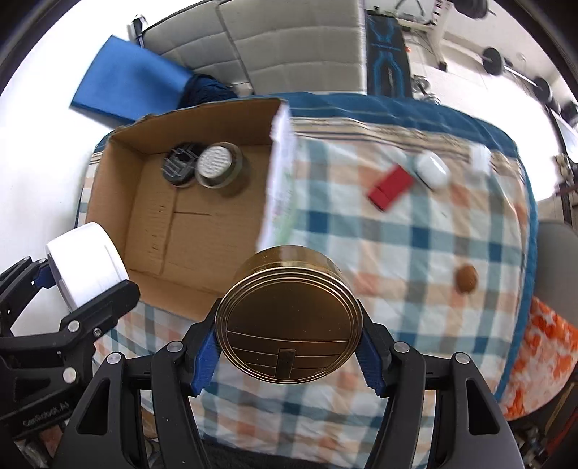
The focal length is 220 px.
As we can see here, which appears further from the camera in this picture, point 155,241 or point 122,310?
point 155,241

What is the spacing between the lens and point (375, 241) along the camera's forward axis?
0.270 m

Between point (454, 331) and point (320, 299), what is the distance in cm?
29.3

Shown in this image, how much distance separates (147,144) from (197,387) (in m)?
0.423

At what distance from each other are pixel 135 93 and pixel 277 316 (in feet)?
2.839

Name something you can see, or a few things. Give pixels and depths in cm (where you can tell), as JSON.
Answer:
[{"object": "white jar", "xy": [86, 263]}, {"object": "white earbud case", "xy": [431, 170], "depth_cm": 24.3}, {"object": "red block", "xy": [390, 188], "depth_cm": 26.5}, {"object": "checked cloth", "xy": [415, 253], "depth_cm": 25.7}, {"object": "gold round tin", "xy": [289, 314], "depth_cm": 7.8}]

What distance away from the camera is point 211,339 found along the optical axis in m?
0.082

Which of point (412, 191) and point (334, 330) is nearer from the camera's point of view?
point (334, 330)

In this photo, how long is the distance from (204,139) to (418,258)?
362mm

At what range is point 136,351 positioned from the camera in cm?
33.8

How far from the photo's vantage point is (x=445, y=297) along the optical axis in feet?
0.793

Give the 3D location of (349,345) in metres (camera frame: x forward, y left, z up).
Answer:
(0.082, -0.026, -0.041)

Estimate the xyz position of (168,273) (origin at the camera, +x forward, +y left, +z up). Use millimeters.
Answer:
(324, 192, -46)

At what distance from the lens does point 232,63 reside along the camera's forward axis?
597mm

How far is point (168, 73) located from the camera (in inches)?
22.03

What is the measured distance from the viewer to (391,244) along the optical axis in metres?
0.265

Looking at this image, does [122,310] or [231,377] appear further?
[231,377]

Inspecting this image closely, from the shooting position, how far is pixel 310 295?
7.6 cm
